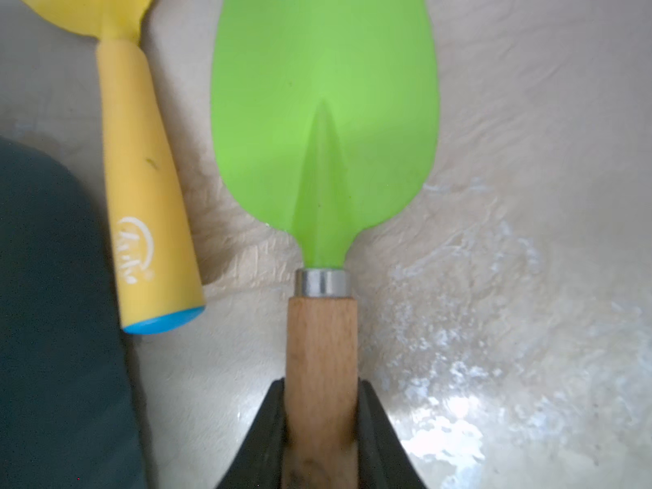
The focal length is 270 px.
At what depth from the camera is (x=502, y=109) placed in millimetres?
106

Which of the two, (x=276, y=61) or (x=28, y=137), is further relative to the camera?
(x=28, y=137)

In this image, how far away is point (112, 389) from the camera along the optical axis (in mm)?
107

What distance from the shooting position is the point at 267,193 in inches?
4.26

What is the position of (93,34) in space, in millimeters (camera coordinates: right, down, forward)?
(-100, -84, 115)

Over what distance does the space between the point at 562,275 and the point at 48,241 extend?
186 mm

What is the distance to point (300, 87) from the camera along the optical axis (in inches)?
3.98

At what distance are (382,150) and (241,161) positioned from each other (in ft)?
0.183

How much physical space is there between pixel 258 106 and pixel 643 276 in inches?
6.11

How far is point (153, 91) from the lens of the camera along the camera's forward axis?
0.110 meters

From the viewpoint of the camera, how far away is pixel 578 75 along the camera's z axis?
0.104 meters

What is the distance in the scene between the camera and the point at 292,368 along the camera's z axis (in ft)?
0.268

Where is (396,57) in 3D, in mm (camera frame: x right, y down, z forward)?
(26, -65, 102)

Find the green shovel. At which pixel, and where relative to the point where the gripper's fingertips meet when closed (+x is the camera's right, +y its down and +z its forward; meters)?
(323,126), offset (0.001, -0.090, 0.005)

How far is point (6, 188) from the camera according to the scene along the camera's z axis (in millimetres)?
82

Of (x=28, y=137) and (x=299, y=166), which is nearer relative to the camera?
(x=299, y=166)

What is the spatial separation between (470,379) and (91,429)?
0.142m
